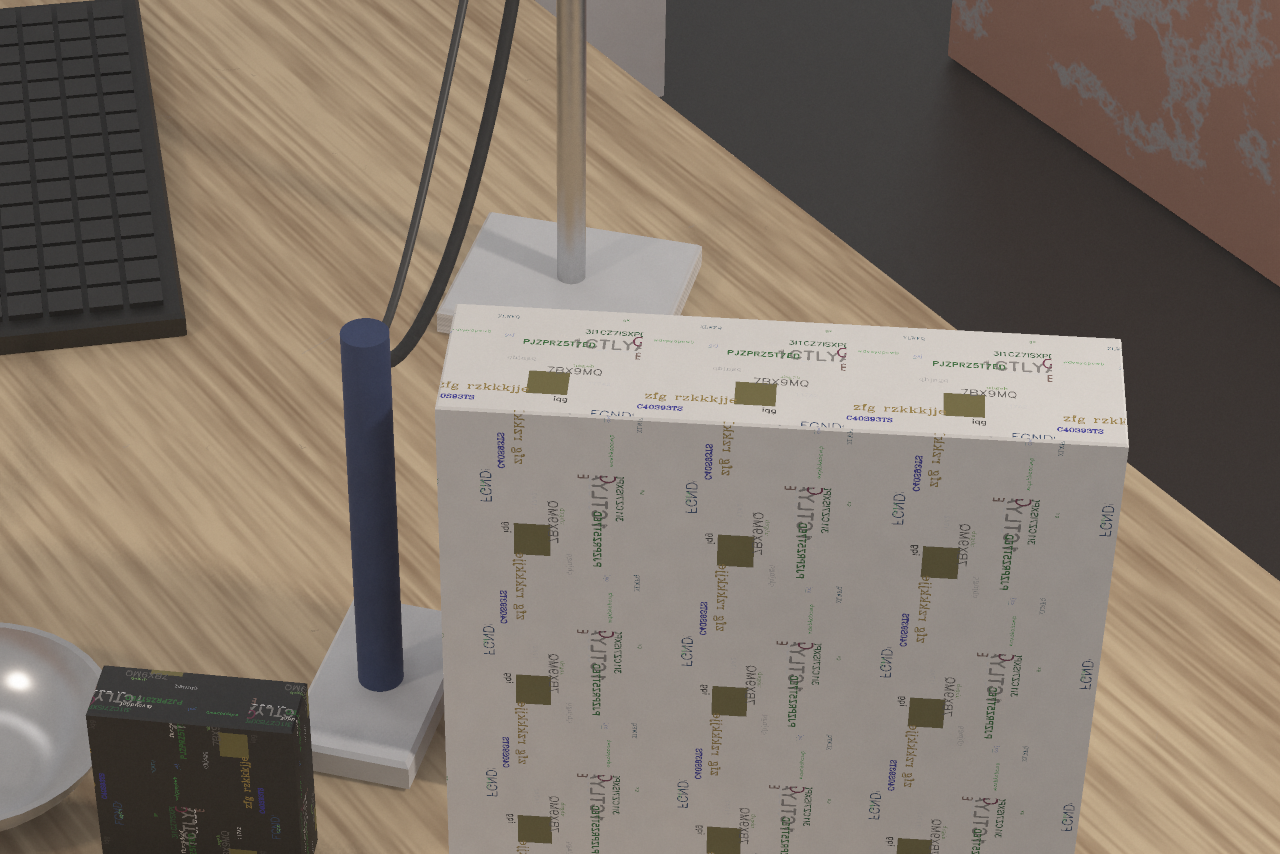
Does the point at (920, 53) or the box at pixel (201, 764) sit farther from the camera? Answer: the point at (920, 53)
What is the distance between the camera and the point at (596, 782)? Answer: roughly 113 centimeters
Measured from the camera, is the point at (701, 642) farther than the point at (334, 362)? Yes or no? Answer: no
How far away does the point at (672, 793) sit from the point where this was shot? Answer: roughly 113 centimeters
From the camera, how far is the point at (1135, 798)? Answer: roughly 134 centimeters
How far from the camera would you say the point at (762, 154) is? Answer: roughly 293 centimeters
